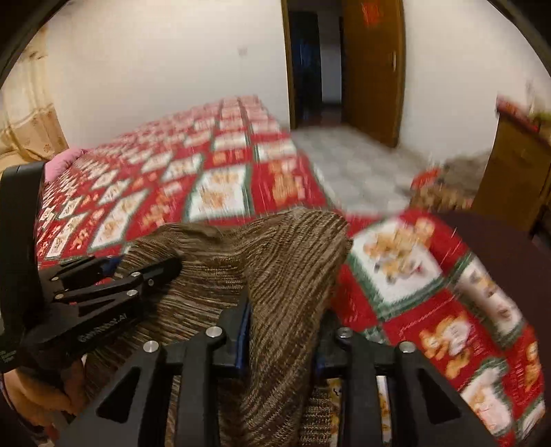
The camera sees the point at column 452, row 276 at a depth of 135 mm.
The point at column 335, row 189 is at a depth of 1352 mm.
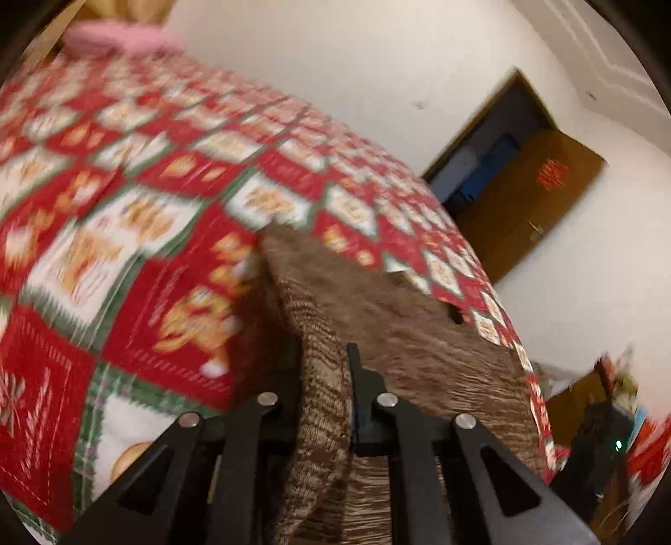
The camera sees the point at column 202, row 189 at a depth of 207 mm.
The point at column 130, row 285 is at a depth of 117 mm.
